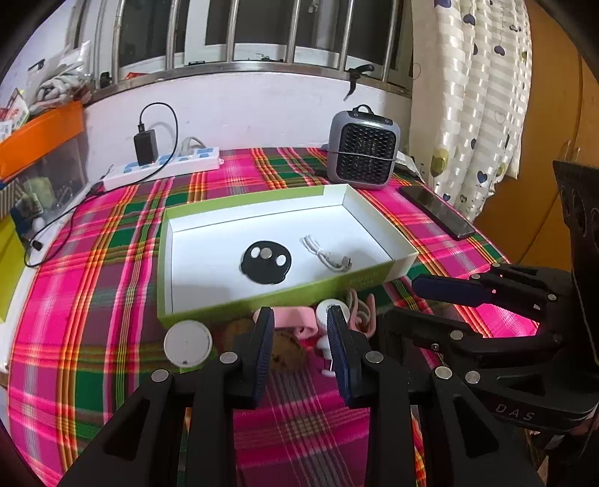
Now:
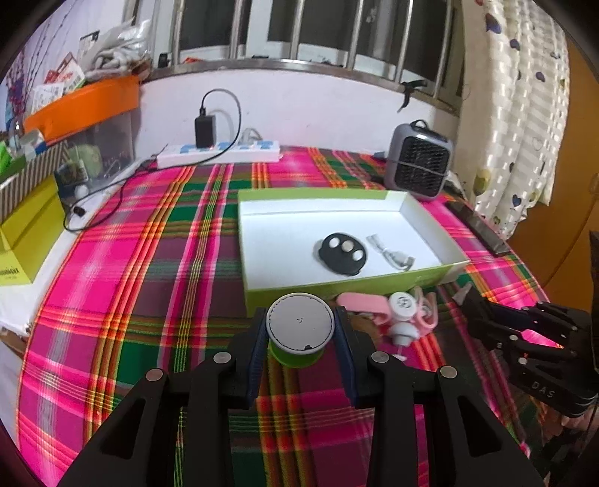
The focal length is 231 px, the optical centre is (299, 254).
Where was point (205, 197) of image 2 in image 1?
[143, 217]
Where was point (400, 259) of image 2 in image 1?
[335, 260]
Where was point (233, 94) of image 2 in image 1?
[169, 105]
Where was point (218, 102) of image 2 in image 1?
[157, 115]
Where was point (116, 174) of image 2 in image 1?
[68, 202]
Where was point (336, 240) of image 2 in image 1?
[257, 249]
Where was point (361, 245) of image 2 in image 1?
[285, 250]
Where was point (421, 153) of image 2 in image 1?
[363, 139]
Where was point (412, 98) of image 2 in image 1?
[359, 85]
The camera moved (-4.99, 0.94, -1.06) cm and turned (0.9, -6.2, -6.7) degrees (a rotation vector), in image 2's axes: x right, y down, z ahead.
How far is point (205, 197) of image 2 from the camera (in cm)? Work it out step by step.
In image 1: (143, 217)
Lens distortion: too large to triangulate
Estimated depth ≈ 30.6 cm
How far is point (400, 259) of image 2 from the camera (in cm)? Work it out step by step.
In image 1: (335, 260)
Lens distortion: too large to triangulate
Estimated depth ≈ 23.3 cm
